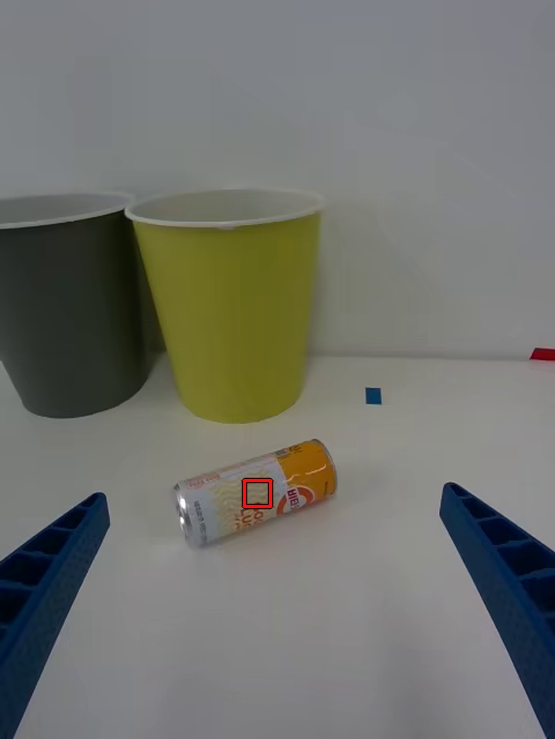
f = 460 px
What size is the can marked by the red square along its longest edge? 5.3 in
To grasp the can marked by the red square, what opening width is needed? 2.0 in
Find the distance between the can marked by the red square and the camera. 14.4 in
